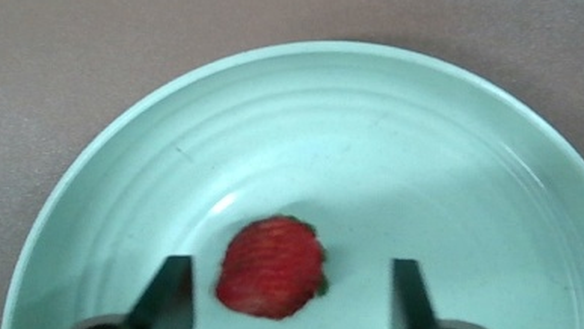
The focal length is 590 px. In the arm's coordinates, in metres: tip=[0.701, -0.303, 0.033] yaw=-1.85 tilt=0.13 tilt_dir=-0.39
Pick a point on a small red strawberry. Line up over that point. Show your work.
Small red strawberry: at (273, 266)
Going straight down, the gripper lands at: (291, 307)
Offset right in the image ≈ -0.005 m
Offset up in the image ≈ 0.011 m
Image right, in the arm's axes = (cos(yaw), sin(yaw)) = (cos(-1.85), sin(-1.85)) = (-0.276, -0.961)
Image up, in the arm's axes = (-sin(yaw), cos(yaw)) = (0.961, -0.276)
Move = offset right · image right + offset up · image up = -0.005 · (-0.276, -0.961) + 0.011 · (0.961, -0.276) = (0.012, 0.002) m
New position = tip + move = (0.701, -0.303) + (0.012, 0.002) = (0.713, -0.301) m
Length of the move = √(0.012² + 0.002²) = 0.012 m
Lined up to begin with (within 0.02 m)? 0.012 < 0.02, so yes
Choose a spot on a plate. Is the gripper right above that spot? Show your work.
Plate: at (503, 189)
Going straight down, the gripper lands at: (291, 307)
Offset right in the image ≈ 0.069 m
Offset up in the image ≈ 0.029 m
Image right, in the arm's axes = (cos(yaw), sin(yaw)) = (cos(-1.85), sin(-1.85)) = (-0.276, -0.961)
Image up, in the arm's axes = (-sin(yaw), cos(yaw)) = (0.961, -0.276)
Move = offset right · image right + offset up · image up = 0.069 · (-0.276, -0.961) + 0.029 · (0.961, -0.276) = (0.009, -0.074) m
New position = tip + move = (0.701, -0.303) + (0.009, -0.074) = (0.710, -0.377) m
Length of the move = √(0.009² + (-0.074)²) = 0.075 m
Lined up (within 0.02 m)? 0.075 ≥ 0.02, so no
